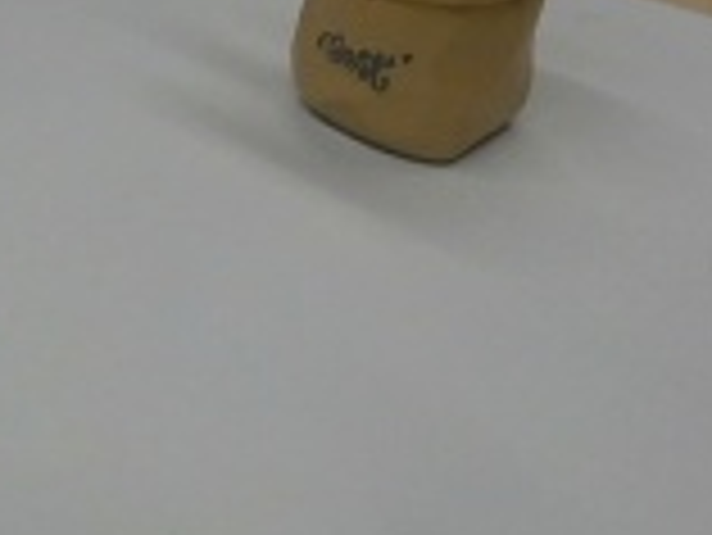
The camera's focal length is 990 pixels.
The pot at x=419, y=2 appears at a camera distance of 31 cm.
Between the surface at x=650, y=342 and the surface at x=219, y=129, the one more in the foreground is the surface at x=650, y=342.
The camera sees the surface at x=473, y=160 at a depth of 35 cm.
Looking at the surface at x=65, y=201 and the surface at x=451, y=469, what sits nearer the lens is the surface at x=451, y=469.
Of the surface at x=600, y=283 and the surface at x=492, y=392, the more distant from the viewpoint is the surface at x=600, y=283.
